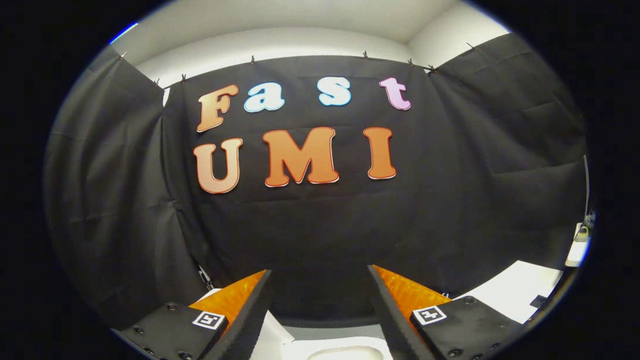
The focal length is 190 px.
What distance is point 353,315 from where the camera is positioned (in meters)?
0.915

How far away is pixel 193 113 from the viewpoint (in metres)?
1.022

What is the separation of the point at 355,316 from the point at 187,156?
5.238 ft

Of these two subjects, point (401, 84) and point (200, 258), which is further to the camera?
point (401, 84)

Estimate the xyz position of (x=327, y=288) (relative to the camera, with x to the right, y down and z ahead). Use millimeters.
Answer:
(43, 704, 930)

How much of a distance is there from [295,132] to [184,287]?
1230 mm

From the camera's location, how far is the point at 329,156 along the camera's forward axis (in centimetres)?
99.3

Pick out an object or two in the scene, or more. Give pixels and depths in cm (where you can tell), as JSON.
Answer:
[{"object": "room wall", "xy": [291, 41]}, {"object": "small square marker", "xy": [209, 320]}, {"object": "flat white panel", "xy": [516, 295]}, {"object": "booth wall", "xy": [314, 235], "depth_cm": 94.5}]

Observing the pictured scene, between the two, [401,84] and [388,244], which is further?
[401,84]

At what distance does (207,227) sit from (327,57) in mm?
1551

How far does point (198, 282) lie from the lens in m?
0.831

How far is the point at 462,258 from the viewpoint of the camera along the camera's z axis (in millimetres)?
905

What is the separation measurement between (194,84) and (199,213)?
3.729ft

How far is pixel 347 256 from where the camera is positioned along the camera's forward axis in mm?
938

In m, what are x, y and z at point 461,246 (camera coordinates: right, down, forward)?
(0.935, 0.470, 0.927)

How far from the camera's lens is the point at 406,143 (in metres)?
1.052

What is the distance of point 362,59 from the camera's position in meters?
1.170
